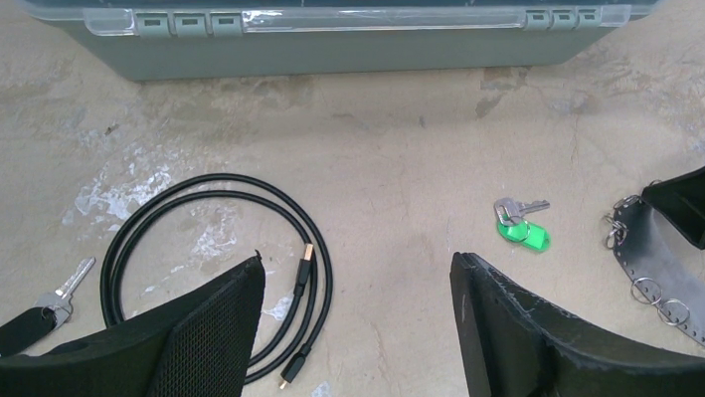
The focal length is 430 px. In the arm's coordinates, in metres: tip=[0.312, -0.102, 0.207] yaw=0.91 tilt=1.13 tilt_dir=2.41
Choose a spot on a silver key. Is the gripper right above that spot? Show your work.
Silver key: pixel (56, 299)
Where the gripper would land: (335, 290)
Gap right in the picture ~ -0.195 m
Gap up in the picture ~ -0.010 m
Picture right, in the arm's axes = (cos(yaw), sin(yaw)) = (cos(0.91), sin(0.91)) = (0.614, 0.790)
Picture up, in the arm's axes = (-sin(yaw), cos(yaw)) = (-0.790, 0.614)
Move = gap right * picture right + gap up * picture up = -0.195 * (0.614, 0.790) + (-0.010) * (-0.790, 0.614) = (-0.112, -0.160) m
Goal = tip + move = (0.312, -0.102) + (-0.112, -0.160) = (0.200, -0.262) m
Length of the move = sqrt((-0.112)**2 + (-0.160)**2) = 0.195 m
Lined up (within 0.02 m)? 0.195 >= 0.02, so no
